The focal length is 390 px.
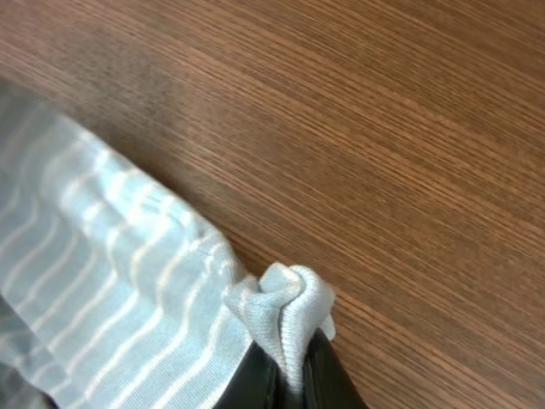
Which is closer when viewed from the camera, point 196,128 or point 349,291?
point 349,291

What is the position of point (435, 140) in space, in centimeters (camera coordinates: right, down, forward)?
(7.5, -2.9, 17.2)

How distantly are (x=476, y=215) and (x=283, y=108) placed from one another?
0.10 meters

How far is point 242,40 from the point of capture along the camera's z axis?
191 millimetres

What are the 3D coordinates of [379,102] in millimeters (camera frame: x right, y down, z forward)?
(50, -48, 178)

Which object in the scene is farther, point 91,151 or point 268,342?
point 91,151

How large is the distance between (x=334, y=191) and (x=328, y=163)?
14 millimetres

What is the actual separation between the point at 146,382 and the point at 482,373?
135 millimetres

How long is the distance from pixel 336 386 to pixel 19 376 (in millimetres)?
157

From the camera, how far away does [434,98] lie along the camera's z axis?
0.18m

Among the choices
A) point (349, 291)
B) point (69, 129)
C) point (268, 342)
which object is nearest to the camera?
point (268, 342)

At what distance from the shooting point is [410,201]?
0.17 metres

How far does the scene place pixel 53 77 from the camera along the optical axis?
19.4cm

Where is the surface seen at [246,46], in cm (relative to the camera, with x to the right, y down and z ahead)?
(-1.2, -7.7, 19.0)

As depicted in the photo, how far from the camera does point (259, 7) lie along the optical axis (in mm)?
194

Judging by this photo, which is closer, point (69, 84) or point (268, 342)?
point (268, 342)

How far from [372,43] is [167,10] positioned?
0.341 feet

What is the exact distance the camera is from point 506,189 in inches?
6.46

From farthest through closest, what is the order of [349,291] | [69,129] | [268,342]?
[69,129]
[349,291]
[268,342]

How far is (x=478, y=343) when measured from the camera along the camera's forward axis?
0.496 ft

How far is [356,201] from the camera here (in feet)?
0.55

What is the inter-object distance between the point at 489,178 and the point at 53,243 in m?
0.19

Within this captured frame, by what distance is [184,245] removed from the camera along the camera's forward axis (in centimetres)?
16.4
